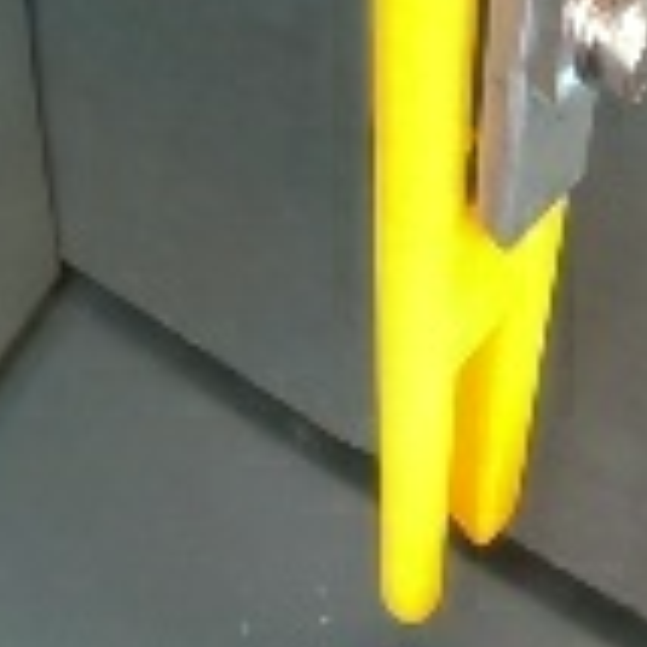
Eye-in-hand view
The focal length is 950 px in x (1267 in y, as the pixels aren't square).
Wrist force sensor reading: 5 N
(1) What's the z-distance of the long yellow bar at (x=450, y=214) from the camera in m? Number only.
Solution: 0.149
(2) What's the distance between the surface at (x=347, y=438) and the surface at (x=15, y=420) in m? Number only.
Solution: 0.114
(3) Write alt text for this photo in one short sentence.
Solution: A blurry close-up of a bright yellow piece with two rounded prongs pointing down against plain grey surfaces.
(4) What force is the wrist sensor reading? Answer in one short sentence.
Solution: The wrist force sensor reads 5 N.
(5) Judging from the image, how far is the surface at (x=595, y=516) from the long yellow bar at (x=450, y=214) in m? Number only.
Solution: 0.155
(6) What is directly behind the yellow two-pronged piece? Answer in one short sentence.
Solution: A plain grey panel is behind it.
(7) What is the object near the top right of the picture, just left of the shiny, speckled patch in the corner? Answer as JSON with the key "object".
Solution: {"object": "grey block-like piece with a pointed lower end"}
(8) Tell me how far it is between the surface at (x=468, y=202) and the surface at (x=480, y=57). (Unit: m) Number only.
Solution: 0.023
